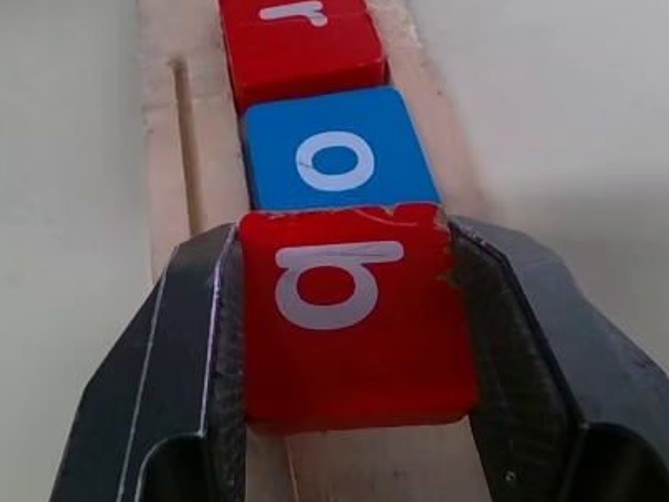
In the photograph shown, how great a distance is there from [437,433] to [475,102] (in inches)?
2.67

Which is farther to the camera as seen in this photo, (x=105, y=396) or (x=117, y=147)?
(x=117, y=147)

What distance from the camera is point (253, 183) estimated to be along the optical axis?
0.393ft

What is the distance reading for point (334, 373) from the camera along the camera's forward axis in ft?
0.293

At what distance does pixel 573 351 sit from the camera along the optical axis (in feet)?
0.220

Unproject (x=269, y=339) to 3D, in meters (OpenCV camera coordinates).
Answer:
(-0.009, 0.012, 0.091)

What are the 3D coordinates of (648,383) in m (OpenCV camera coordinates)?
(0.029, 0.012, 0.065)

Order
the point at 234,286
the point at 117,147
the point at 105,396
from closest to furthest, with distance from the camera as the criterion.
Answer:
the point at 105,396 → the point at 234,286 → the point at 117,147

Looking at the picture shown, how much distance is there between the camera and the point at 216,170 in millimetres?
123

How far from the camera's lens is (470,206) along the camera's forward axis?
0.399 feet

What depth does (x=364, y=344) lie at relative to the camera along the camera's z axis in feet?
0.296

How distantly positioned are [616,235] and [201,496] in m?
0.090

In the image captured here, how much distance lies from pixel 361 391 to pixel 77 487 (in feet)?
0.136

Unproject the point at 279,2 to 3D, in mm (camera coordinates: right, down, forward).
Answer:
(-12, -54, 140)

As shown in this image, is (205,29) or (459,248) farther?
(205,29)

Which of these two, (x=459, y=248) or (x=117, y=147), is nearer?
(x=459, y=248)

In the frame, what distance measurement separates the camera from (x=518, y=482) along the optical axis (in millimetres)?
73

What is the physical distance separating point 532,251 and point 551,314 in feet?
0.042

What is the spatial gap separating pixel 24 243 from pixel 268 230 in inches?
2.02

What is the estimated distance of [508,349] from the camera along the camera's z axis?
0.074 meters

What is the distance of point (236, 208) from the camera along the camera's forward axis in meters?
0.120

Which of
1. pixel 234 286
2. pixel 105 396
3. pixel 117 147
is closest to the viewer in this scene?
pixel 105 396
